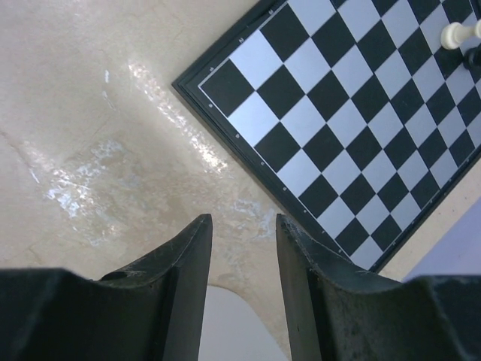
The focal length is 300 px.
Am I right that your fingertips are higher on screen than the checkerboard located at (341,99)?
no
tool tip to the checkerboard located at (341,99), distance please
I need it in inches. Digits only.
7.8
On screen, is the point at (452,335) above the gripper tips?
no
